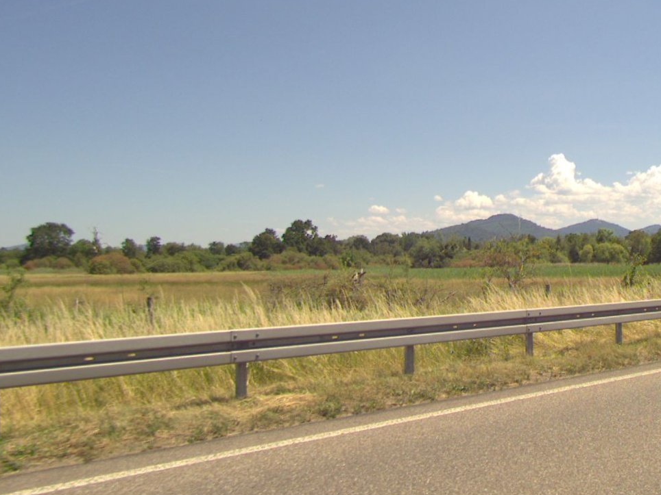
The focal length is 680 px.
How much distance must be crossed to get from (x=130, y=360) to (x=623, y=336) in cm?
776

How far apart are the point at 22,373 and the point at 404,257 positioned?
74.6ft

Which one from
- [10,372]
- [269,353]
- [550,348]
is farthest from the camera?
[550,348]

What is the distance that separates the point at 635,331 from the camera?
12127 mm

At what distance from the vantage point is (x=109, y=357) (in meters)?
6.08

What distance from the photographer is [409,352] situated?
374 inches

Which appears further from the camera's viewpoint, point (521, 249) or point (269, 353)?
point (521, 249)

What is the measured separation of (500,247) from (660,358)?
53.0ft

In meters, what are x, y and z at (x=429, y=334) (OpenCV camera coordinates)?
(1.15, 0.95, 7.68)

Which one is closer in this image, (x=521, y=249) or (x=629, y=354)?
(x=629, y=354)

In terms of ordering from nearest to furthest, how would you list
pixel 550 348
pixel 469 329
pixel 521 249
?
pixel 469 329 → pixel 550 348 → pixel 521 249

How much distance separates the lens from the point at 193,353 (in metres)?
6.40

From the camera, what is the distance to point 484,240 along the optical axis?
2466cm

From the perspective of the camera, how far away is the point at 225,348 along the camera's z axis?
6.52 meters

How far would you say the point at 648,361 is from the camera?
8.43 m

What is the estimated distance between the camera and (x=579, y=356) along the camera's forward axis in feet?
28.0

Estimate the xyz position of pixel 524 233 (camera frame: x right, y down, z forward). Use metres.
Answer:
(7.33, -0.53, 24.85)

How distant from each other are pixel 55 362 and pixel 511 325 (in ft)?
16.7

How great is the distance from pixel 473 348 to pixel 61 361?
6221 millimetres

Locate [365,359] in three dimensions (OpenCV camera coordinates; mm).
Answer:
(505, 1481, 9413)

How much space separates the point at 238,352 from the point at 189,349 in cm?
44

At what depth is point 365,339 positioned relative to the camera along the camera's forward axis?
7.31 metres

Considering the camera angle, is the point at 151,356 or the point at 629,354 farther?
the point at 629,354
